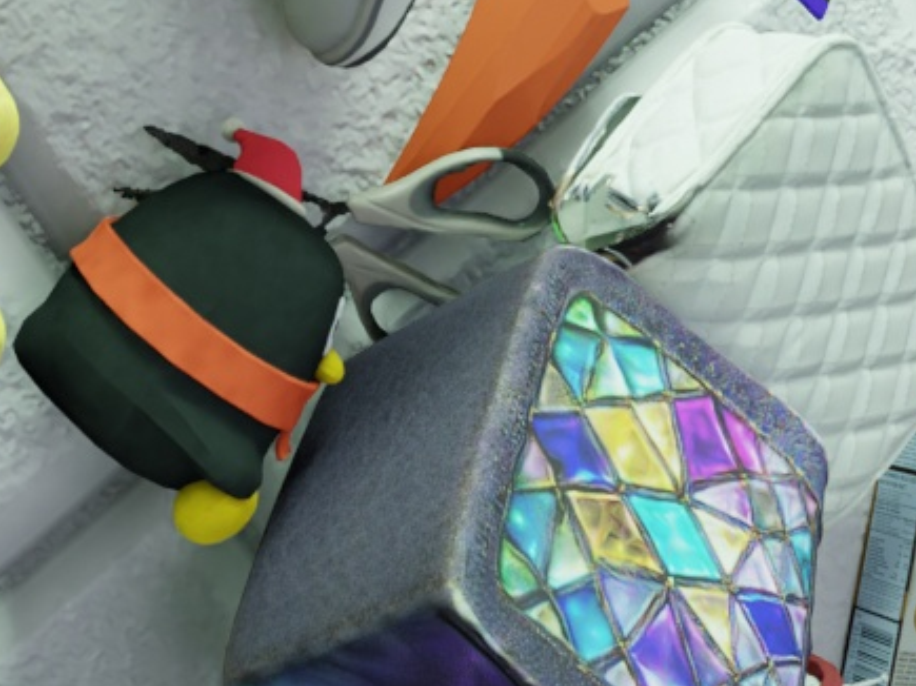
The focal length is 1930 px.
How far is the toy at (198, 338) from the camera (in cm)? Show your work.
Opposite edges: (295, 152), (101, 451)
Real span ≈ 12.0 cm
Span in the image = √((295 - 101)² + (451 - 152)²) = 356 px
Depth = focal length · real span / span in the image = 1930 · 12.0 / 356 = 65.1 cm
